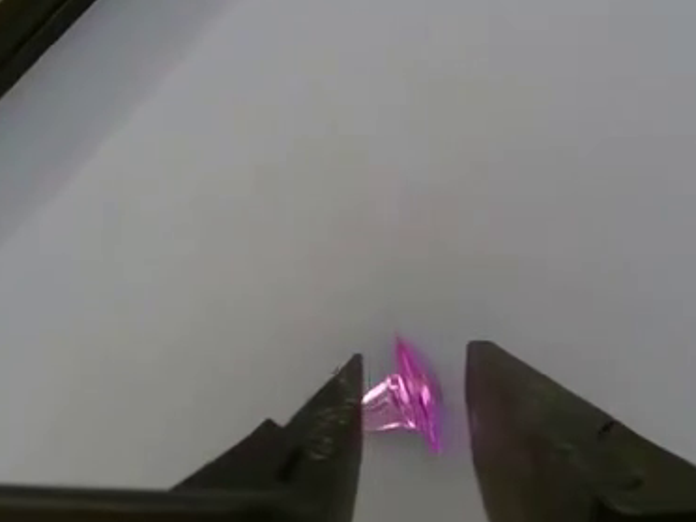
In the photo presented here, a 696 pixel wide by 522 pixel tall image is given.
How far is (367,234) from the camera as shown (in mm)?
133

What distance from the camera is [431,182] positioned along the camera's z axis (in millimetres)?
134

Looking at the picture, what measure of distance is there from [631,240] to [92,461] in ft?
0.410

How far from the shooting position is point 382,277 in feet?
0.430

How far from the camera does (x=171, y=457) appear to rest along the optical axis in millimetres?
128

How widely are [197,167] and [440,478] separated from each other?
0.086m

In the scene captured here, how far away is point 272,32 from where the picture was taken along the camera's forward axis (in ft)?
0.466

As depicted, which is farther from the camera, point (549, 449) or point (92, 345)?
point (92, 345)

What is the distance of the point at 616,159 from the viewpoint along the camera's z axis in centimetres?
13.2

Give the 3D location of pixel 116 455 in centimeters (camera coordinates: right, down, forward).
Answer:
(-5.0, 4.2, 12.9)

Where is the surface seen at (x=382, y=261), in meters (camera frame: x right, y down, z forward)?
(0.007, 0.000, 0.132)

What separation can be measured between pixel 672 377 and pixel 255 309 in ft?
0.289

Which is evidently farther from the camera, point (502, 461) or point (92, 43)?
point (92, 43)

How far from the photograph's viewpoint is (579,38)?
0.448ft

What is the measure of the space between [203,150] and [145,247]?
1.01 inches

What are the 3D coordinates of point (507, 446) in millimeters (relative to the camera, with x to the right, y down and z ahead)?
(22, 26, 83)

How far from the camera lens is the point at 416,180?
134mm

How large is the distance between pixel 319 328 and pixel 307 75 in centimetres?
5.8

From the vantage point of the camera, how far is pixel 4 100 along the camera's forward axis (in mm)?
144

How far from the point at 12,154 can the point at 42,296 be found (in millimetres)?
35
